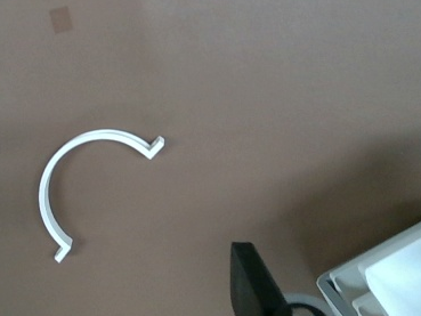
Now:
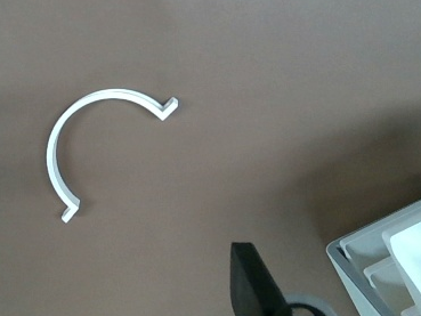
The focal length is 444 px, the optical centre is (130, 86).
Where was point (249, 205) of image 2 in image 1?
[238, 240]
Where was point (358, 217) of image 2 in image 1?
[347, 249]
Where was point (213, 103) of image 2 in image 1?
[199, 140]
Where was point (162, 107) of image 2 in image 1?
[149, 146]
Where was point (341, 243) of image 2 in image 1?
[331, 276]
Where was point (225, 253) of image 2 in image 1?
[217, 289]
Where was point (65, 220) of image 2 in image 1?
[58, 260]
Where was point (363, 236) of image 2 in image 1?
[352, 268]
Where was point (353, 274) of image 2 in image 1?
[342, 306]
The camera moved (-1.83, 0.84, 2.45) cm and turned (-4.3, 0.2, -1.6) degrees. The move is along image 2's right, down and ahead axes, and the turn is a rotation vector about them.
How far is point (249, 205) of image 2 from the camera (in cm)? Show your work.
Match in image 1: (238, 240)
Lens distortion: small
With the camera's turn undone = (238, 240) rotated by (4.3, -0.2, 1.6) degrees = (230, 206)
Parallax in x = 230 − 249 = -19 px
Pixels from centre = 230 − 130 = 100 px
Depth = (focal length × move right − pixels from centre × move ahead) / parallax = (444 × (-1.83) − 100 × 2.45) / (-19) = (-812.52 − 245) / (-19) = -1057.52 / (-19) = 55.7 cm
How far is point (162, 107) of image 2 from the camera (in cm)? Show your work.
Match in image 1: (149, 146)
Lens distortion: small
With the camera's turn undone = (149, 146) rotated by (4.3, -0.2, 1.6) degrees = (146, 113)
Parallax in x = 146 − 162 = -16 px
Pixels from centre = 146 − 130 = 16 px
Depth = (focal length × move right − pixels from centre × move ahead) / parallax = (444 × (-1.83) − 16 × 2.45) / (-16) = (-812.52 − 39.2) / (-16) = -851.72 / (-16) = 53.2 cm
